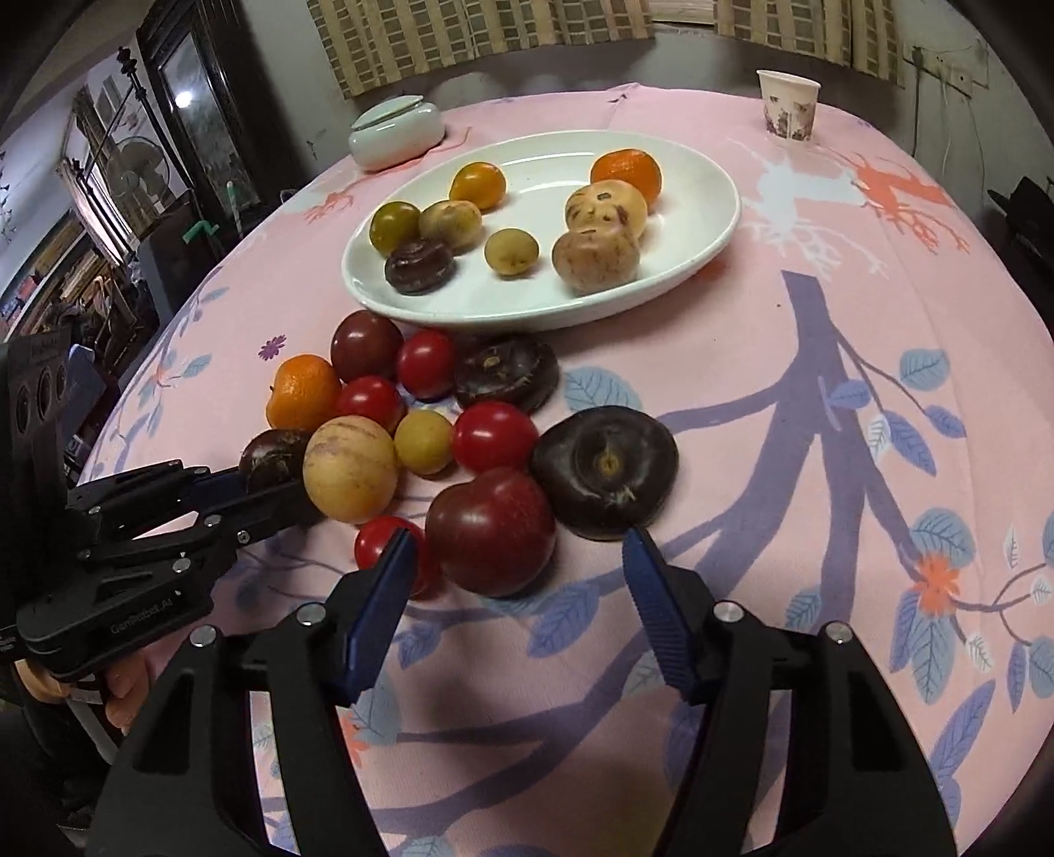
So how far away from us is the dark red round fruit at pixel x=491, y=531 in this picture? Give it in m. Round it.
0.11 m
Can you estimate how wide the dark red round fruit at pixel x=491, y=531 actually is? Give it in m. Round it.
0.04 m
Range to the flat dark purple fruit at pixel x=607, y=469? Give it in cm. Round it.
13 cm
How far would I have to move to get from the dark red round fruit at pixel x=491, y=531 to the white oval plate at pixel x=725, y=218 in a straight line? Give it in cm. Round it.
19 cm
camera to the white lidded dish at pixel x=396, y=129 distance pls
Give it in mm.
402 mm
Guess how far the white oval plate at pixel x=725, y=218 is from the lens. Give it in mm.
174 mm
